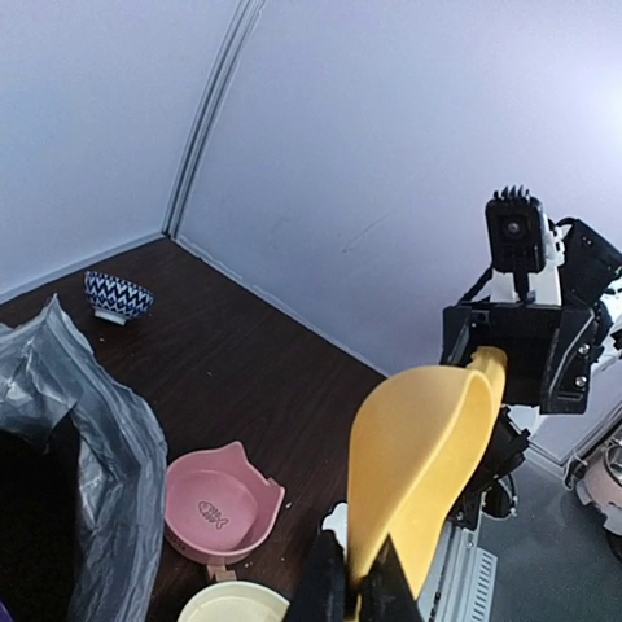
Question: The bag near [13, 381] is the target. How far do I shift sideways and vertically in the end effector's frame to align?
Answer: It's 8.0 inches to the left and 1.2 inches down in the gripper's frame.

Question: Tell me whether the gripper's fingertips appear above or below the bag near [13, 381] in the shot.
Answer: The gripper's fingertips appear below the bag near [13, 381] in the shot.

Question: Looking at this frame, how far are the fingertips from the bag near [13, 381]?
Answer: It measures 9.1 inches.

